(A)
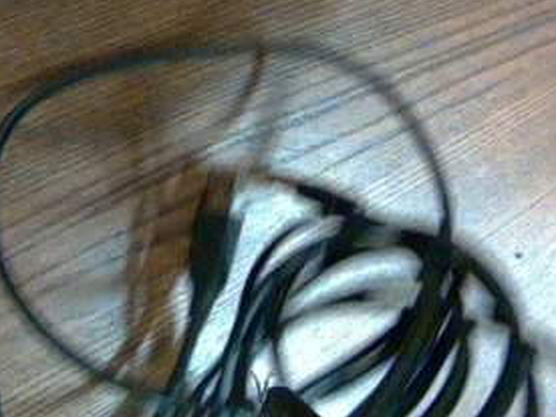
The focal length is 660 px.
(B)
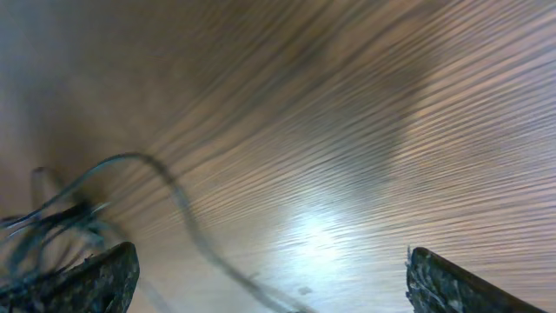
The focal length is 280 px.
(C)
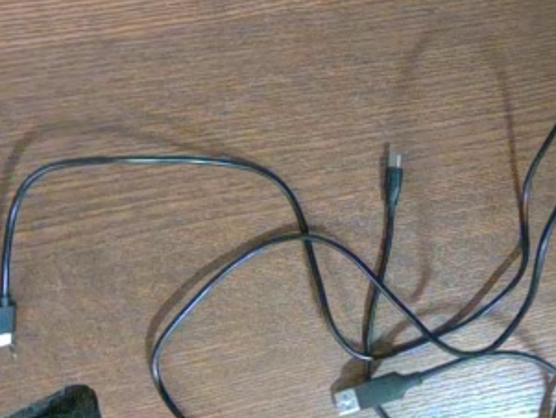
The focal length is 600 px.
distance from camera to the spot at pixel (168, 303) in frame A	8.2 inches
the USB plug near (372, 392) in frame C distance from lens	12.7 inches
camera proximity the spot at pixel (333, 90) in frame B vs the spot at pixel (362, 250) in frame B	the spot at pixel (333, 90) in frame B
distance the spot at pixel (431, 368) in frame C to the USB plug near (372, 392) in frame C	1.5 inches
